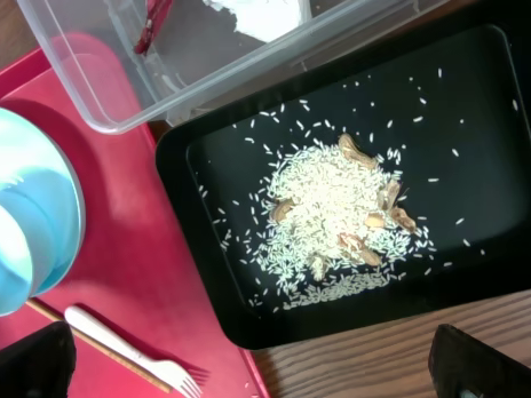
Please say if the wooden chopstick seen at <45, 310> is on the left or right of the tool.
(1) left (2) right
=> 1
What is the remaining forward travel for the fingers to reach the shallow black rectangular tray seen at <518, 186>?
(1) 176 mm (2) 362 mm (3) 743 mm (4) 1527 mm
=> 1
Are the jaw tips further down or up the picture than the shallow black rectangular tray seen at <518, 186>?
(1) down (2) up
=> 1
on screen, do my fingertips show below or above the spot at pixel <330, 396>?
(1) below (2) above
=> 2
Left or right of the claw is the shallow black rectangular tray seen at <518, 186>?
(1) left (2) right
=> 2
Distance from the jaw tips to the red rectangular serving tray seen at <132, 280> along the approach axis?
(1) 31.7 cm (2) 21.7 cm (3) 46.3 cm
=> 2
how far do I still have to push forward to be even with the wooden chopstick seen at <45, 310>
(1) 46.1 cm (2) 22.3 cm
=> 2
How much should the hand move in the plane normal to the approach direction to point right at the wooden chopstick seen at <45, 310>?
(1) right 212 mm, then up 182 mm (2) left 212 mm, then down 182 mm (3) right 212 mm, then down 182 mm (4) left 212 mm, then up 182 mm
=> 2
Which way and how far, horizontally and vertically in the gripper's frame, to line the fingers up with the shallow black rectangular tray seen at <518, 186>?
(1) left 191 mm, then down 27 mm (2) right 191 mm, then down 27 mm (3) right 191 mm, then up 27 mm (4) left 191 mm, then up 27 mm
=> 2
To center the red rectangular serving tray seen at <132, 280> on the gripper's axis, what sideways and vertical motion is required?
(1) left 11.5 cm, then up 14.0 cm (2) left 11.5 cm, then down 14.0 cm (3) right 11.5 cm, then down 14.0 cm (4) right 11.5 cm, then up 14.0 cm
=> 2
